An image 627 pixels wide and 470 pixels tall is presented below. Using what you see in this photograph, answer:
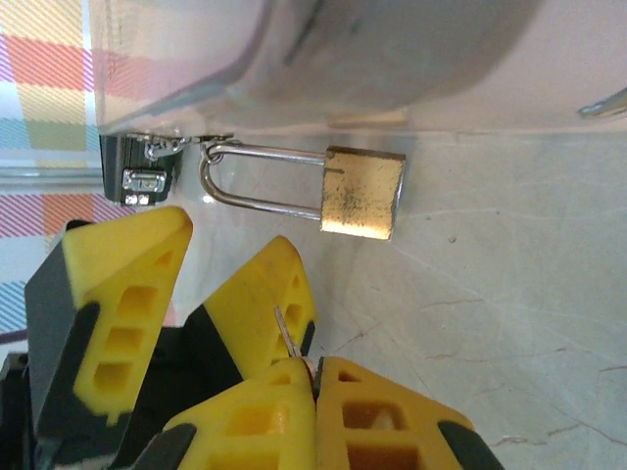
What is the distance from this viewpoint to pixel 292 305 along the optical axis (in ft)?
0.530

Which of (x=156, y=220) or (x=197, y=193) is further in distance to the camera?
(x=197, y=193)

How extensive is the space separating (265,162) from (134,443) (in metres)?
0.155

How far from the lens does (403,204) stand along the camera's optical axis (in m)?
0.135

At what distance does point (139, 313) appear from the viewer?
114mm

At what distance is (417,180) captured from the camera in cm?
12.8

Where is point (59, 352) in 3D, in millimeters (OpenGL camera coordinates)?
(-66, -31, -101)

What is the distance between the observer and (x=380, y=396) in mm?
71

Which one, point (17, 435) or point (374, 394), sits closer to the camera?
point (374, 394)

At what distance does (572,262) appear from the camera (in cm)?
8.9

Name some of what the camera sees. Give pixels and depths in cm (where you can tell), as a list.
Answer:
- key [287,337]
- padlock [362,193]: 12.9 cm

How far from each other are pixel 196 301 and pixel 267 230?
204mm

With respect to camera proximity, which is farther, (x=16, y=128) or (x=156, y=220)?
(x=16, y=128)

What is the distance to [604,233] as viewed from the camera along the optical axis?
3.29 inches

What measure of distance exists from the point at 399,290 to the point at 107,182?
355mm

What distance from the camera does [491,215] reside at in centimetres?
10.7

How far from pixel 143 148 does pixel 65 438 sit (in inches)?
11.94

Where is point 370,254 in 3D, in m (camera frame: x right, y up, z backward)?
(0.024, -0.007, -0.153)
